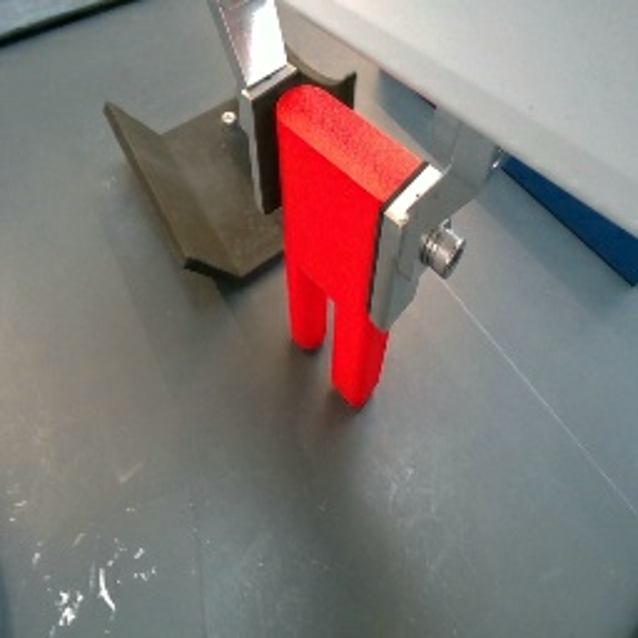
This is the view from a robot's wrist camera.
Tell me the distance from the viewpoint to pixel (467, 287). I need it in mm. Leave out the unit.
232

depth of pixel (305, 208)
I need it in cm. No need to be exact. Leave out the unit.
14

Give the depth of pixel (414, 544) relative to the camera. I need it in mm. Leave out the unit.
172

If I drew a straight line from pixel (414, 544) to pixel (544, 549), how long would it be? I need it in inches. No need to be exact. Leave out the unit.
2

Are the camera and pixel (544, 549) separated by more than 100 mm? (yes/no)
Yes.

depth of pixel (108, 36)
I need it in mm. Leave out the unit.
346

